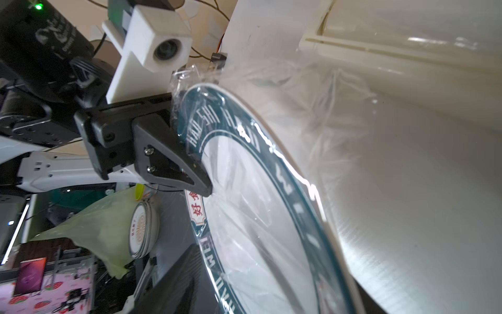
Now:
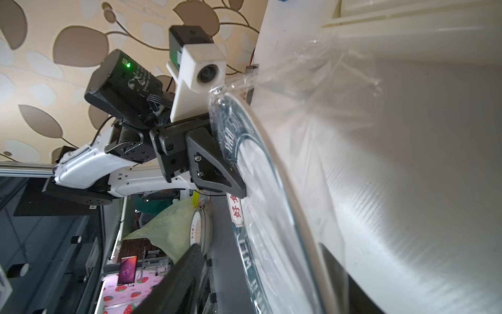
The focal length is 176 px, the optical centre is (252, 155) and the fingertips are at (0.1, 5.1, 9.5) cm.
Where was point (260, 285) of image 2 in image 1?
[227, 283]
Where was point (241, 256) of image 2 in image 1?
[203, 255]
